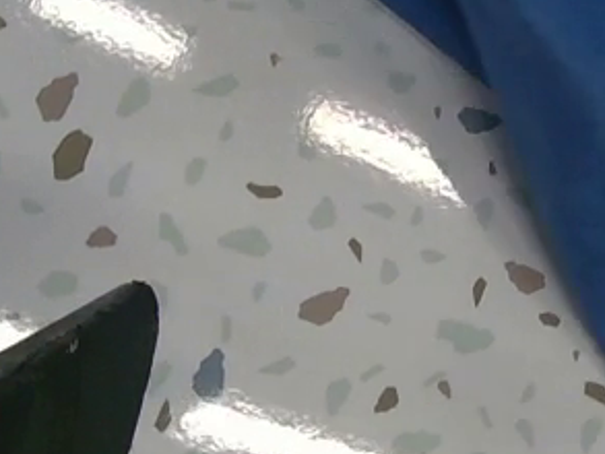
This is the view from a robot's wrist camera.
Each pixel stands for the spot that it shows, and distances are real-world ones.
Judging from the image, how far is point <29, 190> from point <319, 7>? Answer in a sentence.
The distance is about 5.3 inches.
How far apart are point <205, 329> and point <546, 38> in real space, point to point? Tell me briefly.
Straight line: 7.1 inches.
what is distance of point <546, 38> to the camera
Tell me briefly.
Depth: 12.4 inches.
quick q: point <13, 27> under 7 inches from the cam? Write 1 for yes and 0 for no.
0
